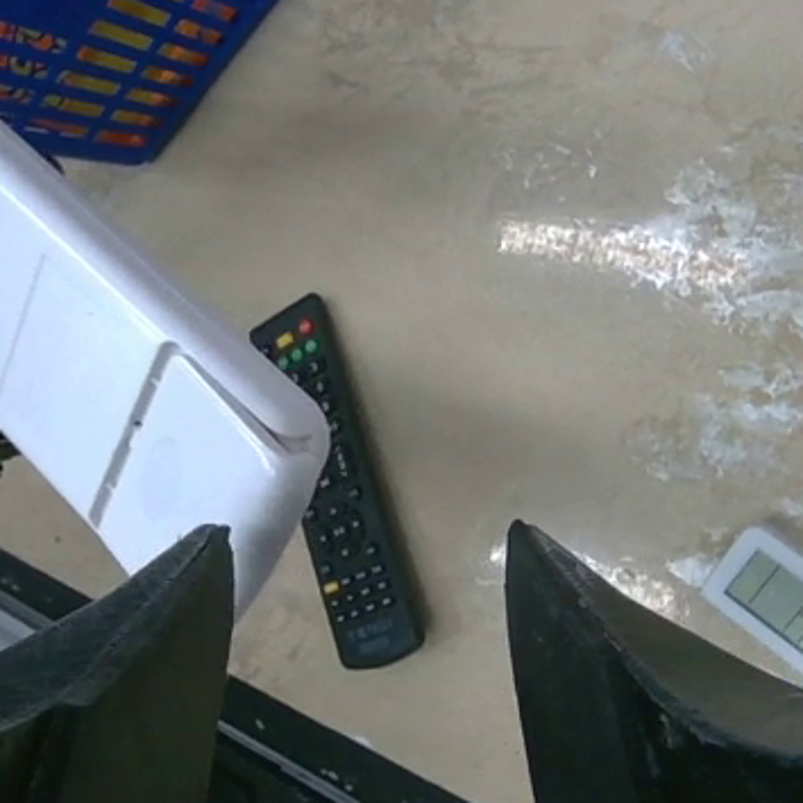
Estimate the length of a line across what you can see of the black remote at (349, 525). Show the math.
Real span ~ 18.1 cm
Edges: (289, 310), (389, 664)
Span in pixels = sqrt((389 - 289)**2 + (664 - 310)**2) = 368 px
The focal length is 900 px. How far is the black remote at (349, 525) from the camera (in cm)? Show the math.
Distance from the camera = focal length * real span / span in pixels = 900 * 18.1 / 368 = 44.3 cm
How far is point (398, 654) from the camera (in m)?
0.41
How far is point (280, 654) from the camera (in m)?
0.48
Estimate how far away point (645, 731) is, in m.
0.07
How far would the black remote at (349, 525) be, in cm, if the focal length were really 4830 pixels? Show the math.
Distance from the camera = focal length * real span / span in pixels = 4830 * 18.1 / 368 = 237.6 cm
